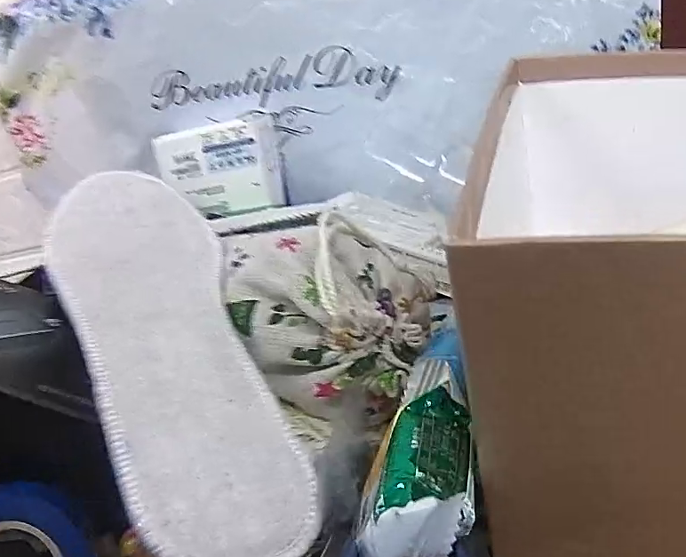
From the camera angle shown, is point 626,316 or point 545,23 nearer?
point 626,316

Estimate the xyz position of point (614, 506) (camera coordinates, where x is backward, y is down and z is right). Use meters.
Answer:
(-0.160, 0.060, 0.073)

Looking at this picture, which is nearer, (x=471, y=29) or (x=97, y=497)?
(x=97, y=497)

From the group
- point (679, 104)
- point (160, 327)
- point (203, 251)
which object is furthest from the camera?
point (679, 104)

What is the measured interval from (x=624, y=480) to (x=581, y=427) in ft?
0.071

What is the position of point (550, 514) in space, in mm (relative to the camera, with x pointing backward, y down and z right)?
(-167, 64, 57)

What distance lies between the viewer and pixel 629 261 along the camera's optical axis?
0.416ft

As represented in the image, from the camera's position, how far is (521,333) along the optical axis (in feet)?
0.472

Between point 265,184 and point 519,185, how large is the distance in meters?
0.176

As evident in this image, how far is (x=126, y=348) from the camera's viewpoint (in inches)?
8.30

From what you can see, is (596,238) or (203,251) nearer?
(596,238)

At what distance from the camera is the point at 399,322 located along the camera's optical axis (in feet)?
0.721

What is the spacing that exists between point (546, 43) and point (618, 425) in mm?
278

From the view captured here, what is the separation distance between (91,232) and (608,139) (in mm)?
284

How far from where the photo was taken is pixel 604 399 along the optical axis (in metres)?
0.145

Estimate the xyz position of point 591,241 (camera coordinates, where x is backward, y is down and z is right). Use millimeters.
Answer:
(-128, -9, 50)

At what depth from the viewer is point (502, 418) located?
157 millimetres

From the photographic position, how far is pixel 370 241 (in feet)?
0.830

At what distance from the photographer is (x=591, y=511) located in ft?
0.535

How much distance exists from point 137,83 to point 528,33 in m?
0.266

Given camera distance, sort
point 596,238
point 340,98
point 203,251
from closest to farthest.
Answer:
point 596,238
point 203,251
point 340,98

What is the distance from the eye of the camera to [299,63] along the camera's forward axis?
41.4cm

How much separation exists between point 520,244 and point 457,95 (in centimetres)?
27.9
